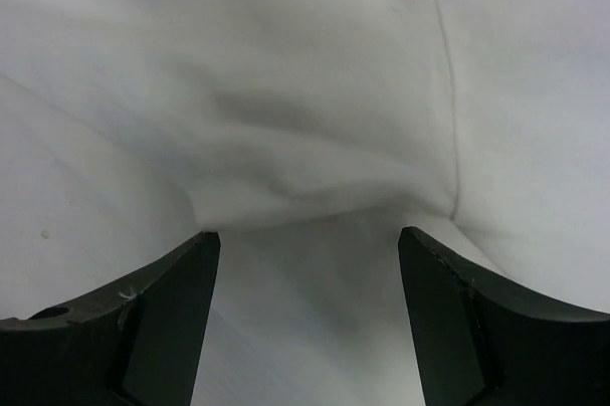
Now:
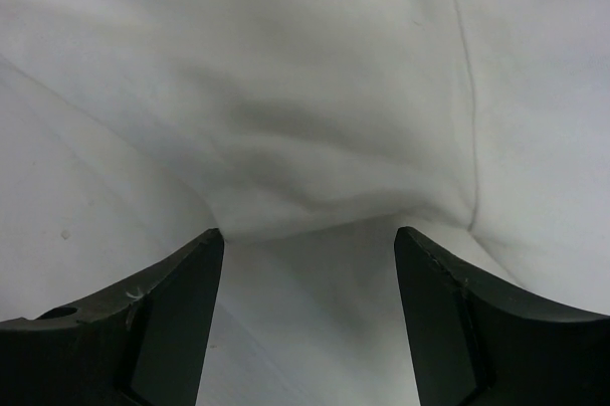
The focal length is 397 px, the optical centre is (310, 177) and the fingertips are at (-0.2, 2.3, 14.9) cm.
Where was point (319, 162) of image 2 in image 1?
[303, 153]
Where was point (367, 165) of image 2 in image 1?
[350, 156]
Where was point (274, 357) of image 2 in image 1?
[265, 356]
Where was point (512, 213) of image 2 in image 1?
[494, 201]
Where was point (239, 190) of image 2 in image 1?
[225, 183]
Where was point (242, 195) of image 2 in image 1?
[228, 188]
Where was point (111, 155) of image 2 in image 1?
[92, 153]
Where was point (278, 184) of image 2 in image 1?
[263, 176]
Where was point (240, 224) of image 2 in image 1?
[227, 217]
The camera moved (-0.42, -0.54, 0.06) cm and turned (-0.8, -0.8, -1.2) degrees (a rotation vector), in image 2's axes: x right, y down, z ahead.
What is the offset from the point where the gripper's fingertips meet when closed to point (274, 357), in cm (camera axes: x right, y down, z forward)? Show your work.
Match in image 1: (265, 356)
Lens distortion: small
Corrected for the turn = (265, 356) rotated by (0.8, 0.8, 1.2) degrees = (267, 348)
Disparity in y = 348 - 357 = -9 px, too small to triangulate
Depth ~ 17.5 cm
Right of the camera = (x - centre x) * depth / focal length = (274 - 310) * 17.5 / 397 = -1.6 cm
Down from the camera = (y - centre y) * depth / focal length = (357 - 177) * 17.5 / 397 = 7.9 cm
From the fingertips = (right, down, depth) - fingertips = (-1.6, 7.9, 17.5) - (-0.2, 2.3, 14.9) = (-1.4, 5.6, 2.6) cm
Is that point where the fingertips would close? no
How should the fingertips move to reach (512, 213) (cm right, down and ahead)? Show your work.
Match in image 1: (494, 201)
Lens distortion: small
Corrected for the turn = (494, 201) rotated by (0.8, 0.8, 1.2) degrees = (500, 200)
Disparity in y = 200 - 213 = -13 px
Pixels from centre = 200 - 177 = 23 px
Depth = (focal length * move down - pixels from centre * move ahead) / disparity = (397 * (-0.54) - 23 * 0.06) / (-13) = (-214.38 - 1.38) / (-13) = -215.76 / (-13) = 16.6 cm
Right of the camera = (x - centre x) * depth / focal length = (512 - 310) * 16.6 / 397 = 8.4 cm
Down from the camera = (y - centre y) * depth / focal length = (213 - 177) * 16.6 / 397 = 1.5 cm
From the fingertips = (right, down, depth) - fingertips = (8.4, 1.5, 16.6) - (-0.2, 2.3, 14.9) = (8.6, -0.8, 1.7) cm
Is that point where the fingertips would close? no
